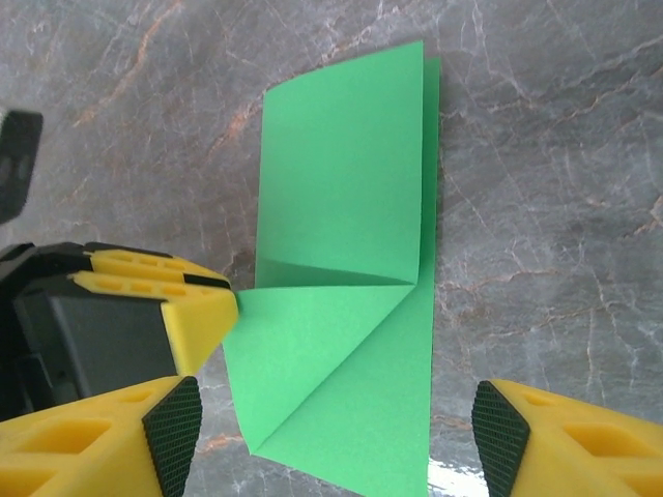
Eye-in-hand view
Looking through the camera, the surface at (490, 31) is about 15.4 cm away.
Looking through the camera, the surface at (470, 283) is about 15.7 cm away.
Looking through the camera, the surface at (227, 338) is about 19.5 cm away.
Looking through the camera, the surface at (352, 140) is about 18.2 cm away.
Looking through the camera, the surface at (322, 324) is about 17.4 cm away.
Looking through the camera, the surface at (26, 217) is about 36.4 cm away.
